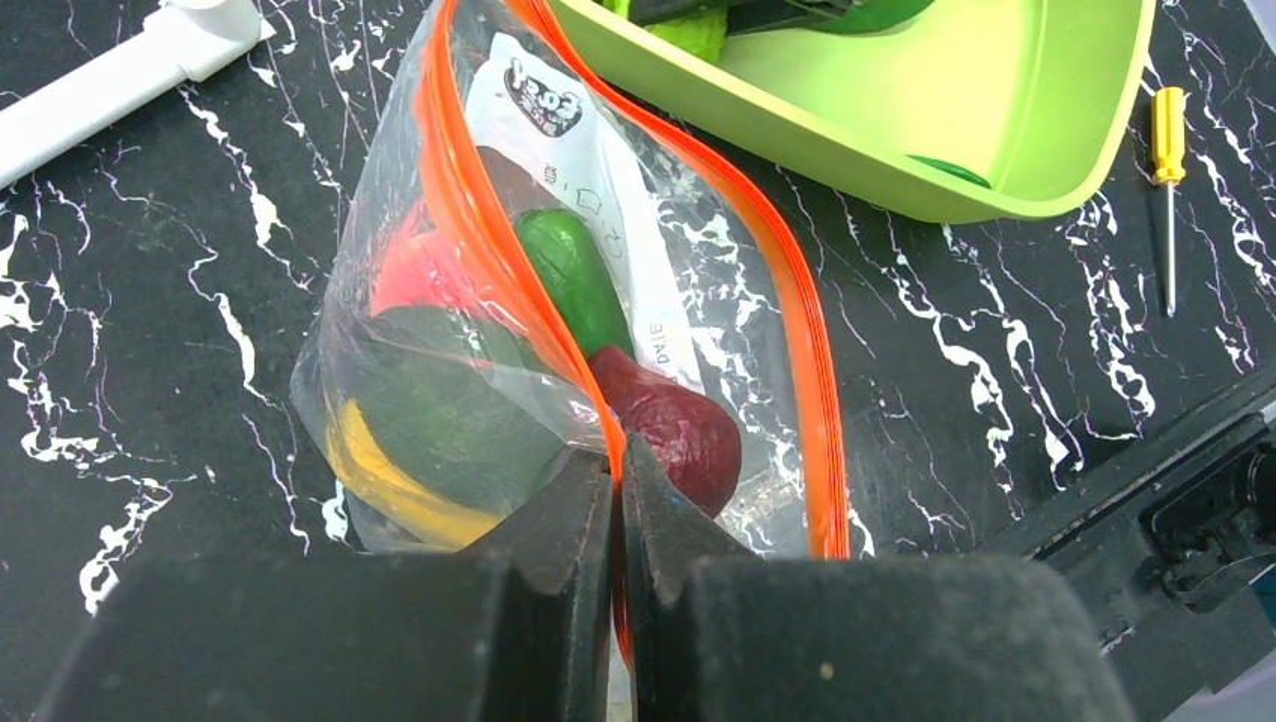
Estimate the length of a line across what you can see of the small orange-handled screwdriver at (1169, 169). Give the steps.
Actual size ~ 16.3 cm
Endpoints: (1169, 87), (1169, 316)
Size in pixels = 316 - 87 = 229 px
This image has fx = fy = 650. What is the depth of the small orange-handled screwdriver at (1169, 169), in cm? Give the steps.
Distance from the camera = focal length * actual size / size in pixels = 650 * 16.3 / 229 = 46.3 cm
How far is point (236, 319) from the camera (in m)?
0.33
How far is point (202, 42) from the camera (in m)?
0.32
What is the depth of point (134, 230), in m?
0.33
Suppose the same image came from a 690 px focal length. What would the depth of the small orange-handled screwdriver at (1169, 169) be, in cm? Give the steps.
Distance from the camera = focal length * actual size / size in pixels = 690 * 16.3 / 229 = 49.1 cm
